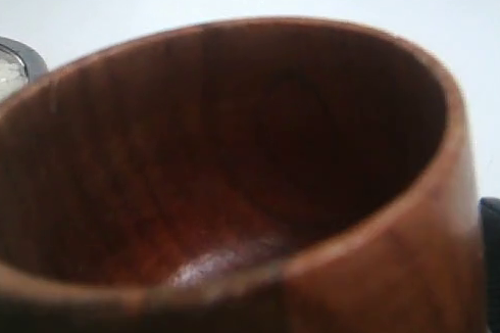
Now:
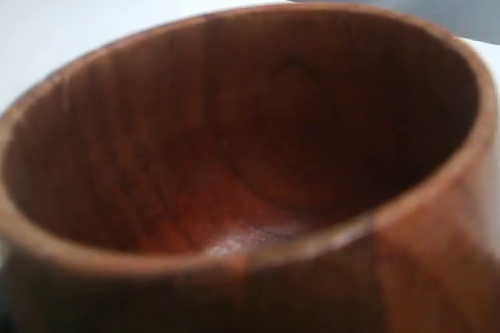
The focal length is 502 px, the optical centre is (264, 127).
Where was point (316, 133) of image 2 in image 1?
moved
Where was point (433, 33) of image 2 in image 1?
moved
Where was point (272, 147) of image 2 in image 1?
moved
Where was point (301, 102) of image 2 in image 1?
moved
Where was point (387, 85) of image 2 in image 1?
moved
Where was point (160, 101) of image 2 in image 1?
moved
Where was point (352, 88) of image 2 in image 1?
moved
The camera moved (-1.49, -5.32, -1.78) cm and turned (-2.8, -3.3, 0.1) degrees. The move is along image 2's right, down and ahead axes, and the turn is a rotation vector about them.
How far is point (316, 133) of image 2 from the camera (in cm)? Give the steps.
Match in image 1: it moved, so can't triangulate
Depth ≈ 11.2 cm
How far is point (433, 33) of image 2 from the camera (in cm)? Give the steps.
Match in image 1: it moved, so can't triangulate
Depth ≈ 8.5 cm
